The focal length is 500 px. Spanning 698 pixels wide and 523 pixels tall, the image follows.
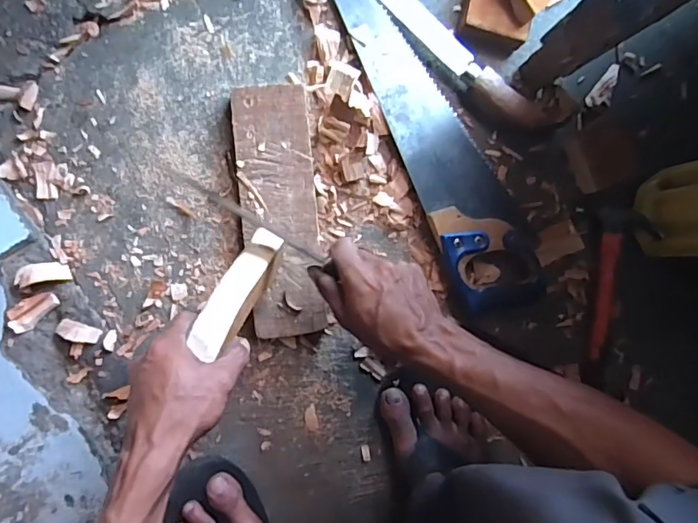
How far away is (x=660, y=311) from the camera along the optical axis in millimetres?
660

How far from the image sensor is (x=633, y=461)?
0.354 metres

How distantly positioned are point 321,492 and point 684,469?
37.0cm

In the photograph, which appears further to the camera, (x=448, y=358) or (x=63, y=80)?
(x=63, y=80)

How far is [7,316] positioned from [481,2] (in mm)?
623

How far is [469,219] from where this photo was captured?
573 millimetres

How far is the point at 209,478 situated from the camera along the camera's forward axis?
1.778 ft

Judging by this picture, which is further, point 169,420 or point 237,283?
point 237,283

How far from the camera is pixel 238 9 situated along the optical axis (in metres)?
0.569

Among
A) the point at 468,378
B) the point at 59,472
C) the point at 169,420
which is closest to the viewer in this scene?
the point at 169,420

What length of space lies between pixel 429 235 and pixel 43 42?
47.5 cm

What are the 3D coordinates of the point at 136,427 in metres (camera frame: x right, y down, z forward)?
(-0.158, 0.124, 0.374)

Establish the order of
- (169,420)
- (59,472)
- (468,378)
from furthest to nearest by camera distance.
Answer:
(59,472), (468,378), (169,420)

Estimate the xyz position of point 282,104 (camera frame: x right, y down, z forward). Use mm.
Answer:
(-73, -171, 546)

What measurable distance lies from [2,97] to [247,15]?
278mm

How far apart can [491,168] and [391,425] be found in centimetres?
32.2

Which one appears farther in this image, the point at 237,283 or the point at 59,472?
the point at 59,472

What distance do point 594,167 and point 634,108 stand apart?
0.368 feet

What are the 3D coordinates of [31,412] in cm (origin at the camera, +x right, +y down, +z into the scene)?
(-33.0, 15.7, 52.2)

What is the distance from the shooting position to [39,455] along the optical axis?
524 mm

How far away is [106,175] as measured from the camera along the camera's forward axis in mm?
548

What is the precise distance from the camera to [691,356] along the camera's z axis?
64.7 centimetres

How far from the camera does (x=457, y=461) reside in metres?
0.550
